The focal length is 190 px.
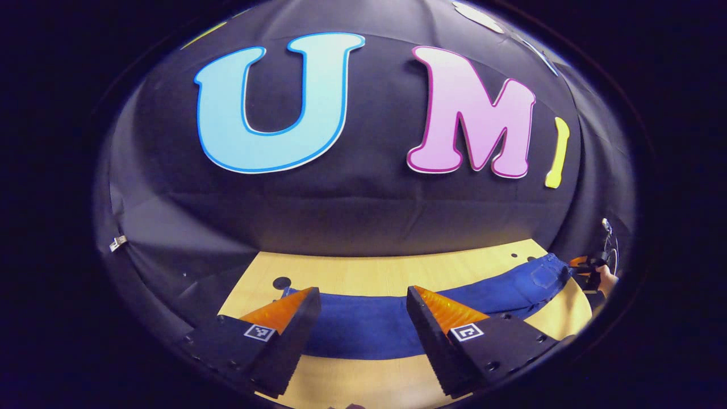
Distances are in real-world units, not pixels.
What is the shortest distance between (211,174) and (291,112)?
24.1cm

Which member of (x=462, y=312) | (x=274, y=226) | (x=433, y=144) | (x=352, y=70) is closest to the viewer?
(x=462, y=312)

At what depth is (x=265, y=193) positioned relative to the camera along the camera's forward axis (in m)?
0.341

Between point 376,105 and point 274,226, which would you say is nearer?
point 376,105

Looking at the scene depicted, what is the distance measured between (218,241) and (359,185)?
1.648ft

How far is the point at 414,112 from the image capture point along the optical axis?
0.263 metres

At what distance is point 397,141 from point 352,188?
0.432 feet

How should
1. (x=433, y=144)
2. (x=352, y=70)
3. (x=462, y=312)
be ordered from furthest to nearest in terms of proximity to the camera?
1. (x=433, y=144)
2. (x=352, y=70)
3. (x=462, y=312)

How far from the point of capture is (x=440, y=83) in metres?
0.224

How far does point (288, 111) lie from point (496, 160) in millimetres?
432

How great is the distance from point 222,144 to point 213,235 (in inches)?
14.35

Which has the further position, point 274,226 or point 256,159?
point 274,226

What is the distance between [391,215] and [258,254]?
47.2 centimetres

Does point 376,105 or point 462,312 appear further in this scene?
point 376,105

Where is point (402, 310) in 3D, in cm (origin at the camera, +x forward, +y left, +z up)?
(36.1, -9.4, -27.6)

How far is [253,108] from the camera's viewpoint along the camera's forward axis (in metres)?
0.227

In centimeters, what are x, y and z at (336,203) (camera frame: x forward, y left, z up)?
(37.4, 5.5, 1.0)

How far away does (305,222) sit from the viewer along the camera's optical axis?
0.414 metres

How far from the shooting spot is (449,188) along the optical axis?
14.20 inches

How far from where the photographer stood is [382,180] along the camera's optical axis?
0.341 metres

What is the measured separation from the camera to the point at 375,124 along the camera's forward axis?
27.3 cm

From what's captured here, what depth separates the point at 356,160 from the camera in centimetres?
31.0

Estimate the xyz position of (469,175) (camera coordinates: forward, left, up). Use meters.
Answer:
(0.340, -0.231, 0.081)
